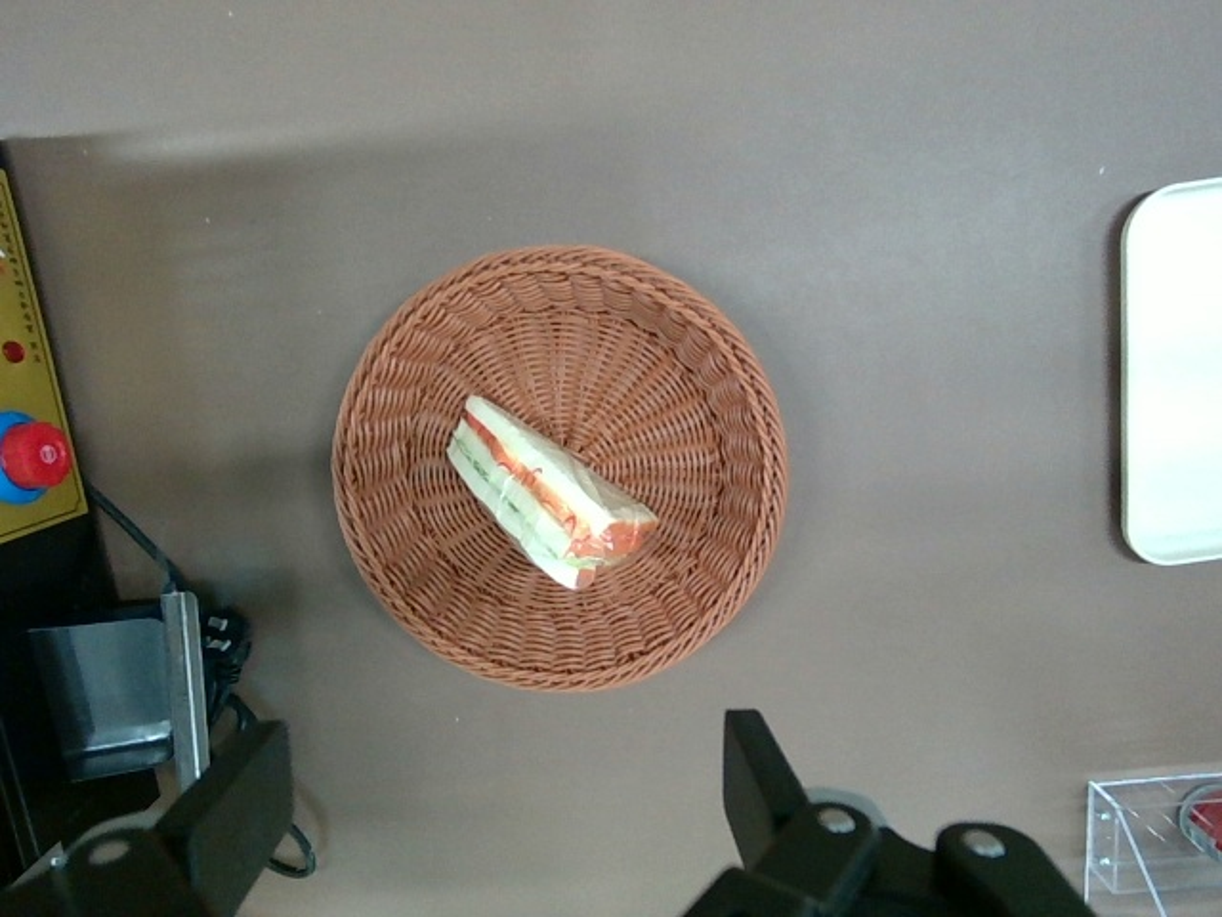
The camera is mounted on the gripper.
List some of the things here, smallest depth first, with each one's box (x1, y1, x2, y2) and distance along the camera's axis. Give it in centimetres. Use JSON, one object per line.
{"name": "wrapped sandwich", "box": [447, 395, 659, 588], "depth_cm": 42.0}
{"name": "yellow emergency stop box", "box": [0, 170, 88, 543], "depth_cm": 47.7}
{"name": "brown wicker basket", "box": [332, 246, 787, 692], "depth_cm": 50.6}
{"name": "white tray", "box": [1121, 180, 1222, 565], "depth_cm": 50.7}
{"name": "clear acrylic box", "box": [1085, 768, 1222, 917], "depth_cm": 59.6}

